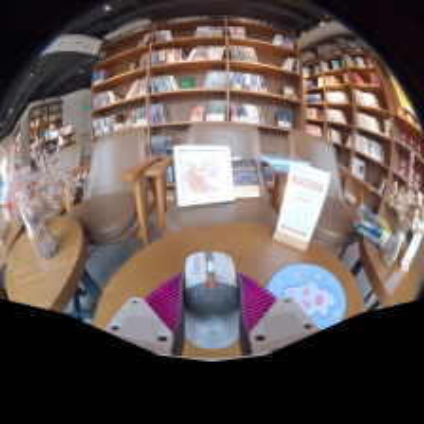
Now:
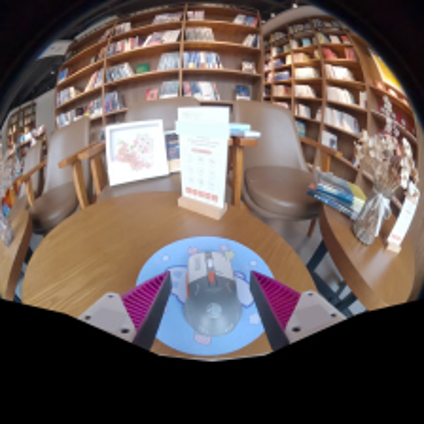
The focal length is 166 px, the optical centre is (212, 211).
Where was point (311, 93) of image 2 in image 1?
[342, 119]
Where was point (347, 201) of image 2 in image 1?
[378, 234]
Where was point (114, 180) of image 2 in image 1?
[183, 201]
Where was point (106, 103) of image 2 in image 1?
[152, 114]
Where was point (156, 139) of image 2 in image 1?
[223, 164]
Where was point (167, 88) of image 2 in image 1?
[214, 107]
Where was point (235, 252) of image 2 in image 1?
[321, 275]
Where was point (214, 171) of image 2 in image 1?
[310, 215]
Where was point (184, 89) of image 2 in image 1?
[231, 111]
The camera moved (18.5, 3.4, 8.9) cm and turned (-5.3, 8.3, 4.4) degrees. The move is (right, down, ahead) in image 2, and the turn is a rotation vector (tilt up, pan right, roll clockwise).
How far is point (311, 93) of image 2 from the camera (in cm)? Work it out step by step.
In image 1: (342, 119)
Lens distortion: too large to triangulate
Estimated depth: about 163.0 cm
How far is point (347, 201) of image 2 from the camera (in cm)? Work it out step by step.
In image 1: (378, 234)
Lens distortion: too large to triangulate
Estimated depth: about 37.6 cm
